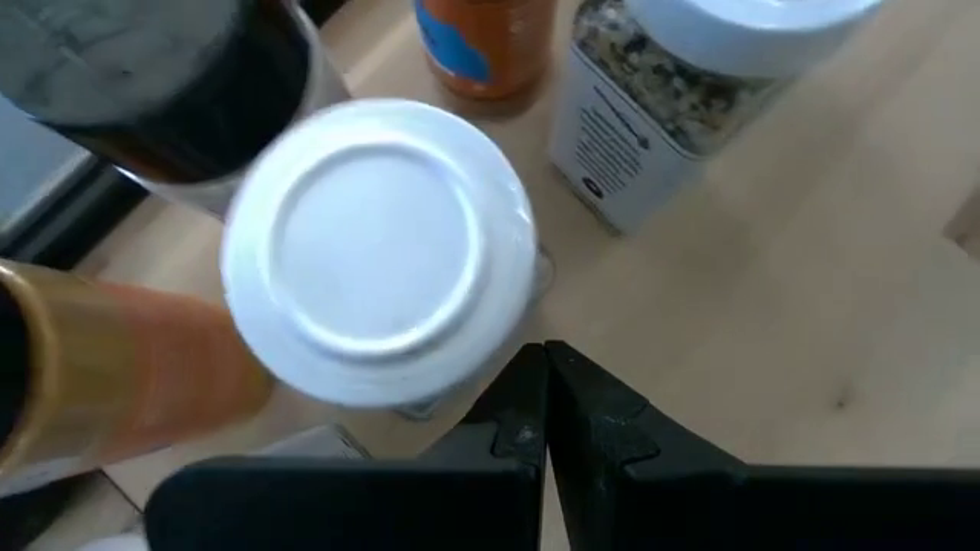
Q1. I'm trying to figure out the layout here. Is the white cap at (378, 247) on the left or the right of the white-capped jar at (679, 61) in the photo?
Options: right | left
A1. left

Q2. Please say whether the white cap at (378, 247) is too wide for gripper fingers that open to 3.3 in.
Options: No | Yes
A2. No

Q3. As seen in the frame, should the white cap at (378, 247) be carried up or down to reach the white-capped jar at (679, 61)?
Options: down | up
A3. up

